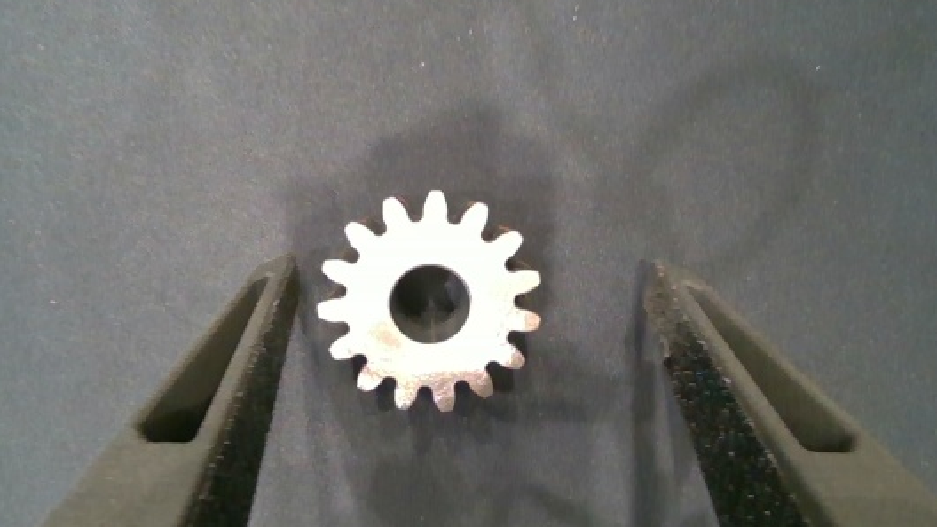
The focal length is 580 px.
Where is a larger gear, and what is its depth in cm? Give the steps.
Location: (426, 245)
Endpoints: (425, 386), (433, 191)
Apparent size = sqrt((433 - 425)^2 + (386 - 191)^2) = 195 px
Physical size ≈ 3.7 cm
Distance from the camera = focal length * physical size / apparent size = 580 * 3.7 / 195 = 11.0 cm
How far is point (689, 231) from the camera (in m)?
0.134
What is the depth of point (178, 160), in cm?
13.1
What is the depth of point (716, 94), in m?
0.129
